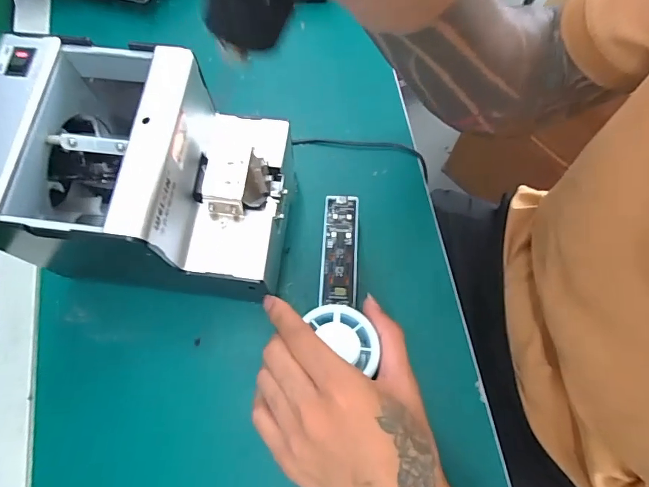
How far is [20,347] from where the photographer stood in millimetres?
337

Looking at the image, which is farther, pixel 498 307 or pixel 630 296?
pixel 498 307

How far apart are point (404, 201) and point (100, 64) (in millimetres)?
263

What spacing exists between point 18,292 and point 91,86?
0.188 m

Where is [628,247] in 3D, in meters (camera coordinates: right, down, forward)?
(0.202, 0.003, 0.297)

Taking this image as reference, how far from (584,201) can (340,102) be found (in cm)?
21.0

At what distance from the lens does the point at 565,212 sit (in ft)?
1.145

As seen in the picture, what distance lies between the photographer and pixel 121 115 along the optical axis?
30.6 cm

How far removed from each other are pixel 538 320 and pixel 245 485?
45.5 cm

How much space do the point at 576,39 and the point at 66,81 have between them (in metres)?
0.323

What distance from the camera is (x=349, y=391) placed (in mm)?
241

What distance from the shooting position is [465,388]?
0.336 m

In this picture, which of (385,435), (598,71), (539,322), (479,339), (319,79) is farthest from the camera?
(479,339)

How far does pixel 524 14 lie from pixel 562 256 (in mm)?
188

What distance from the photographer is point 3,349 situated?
1.106 feet

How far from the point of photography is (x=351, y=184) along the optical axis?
0.399m

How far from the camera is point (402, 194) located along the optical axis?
39.3 centimetres

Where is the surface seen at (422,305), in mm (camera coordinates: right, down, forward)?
(84, 54, 372)

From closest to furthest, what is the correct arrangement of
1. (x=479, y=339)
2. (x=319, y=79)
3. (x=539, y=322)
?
(x=319, y=79)
(x=539, y=322)
(x=479, y=339)

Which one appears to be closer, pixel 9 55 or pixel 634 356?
pixel 9 55

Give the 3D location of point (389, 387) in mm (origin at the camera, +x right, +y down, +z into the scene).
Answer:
(39, 88, 263)

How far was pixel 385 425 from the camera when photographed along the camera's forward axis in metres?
0.237

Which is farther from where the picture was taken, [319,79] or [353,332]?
[319,79]
